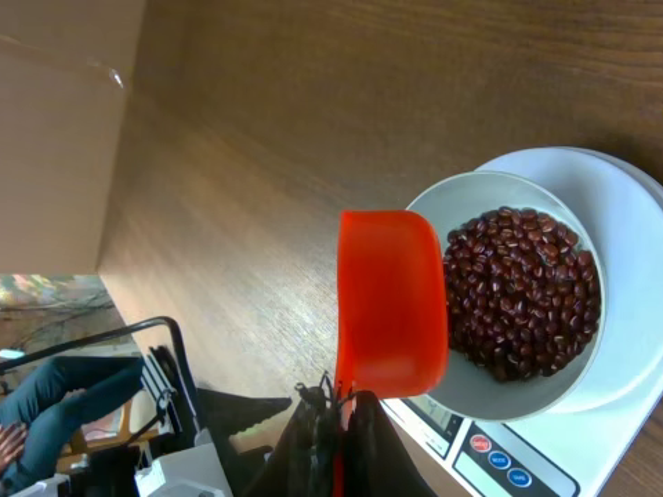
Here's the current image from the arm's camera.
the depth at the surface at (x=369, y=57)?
roughly 390 millimeters
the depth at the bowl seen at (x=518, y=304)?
roughly 235 millimeters
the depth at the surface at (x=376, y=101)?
roughly 382 millimeters
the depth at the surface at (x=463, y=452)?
roughly 292 millimeters
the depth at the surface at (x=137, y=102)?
roughly 799 millimeters
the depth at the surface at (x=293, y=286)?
roughly 457 millimeters
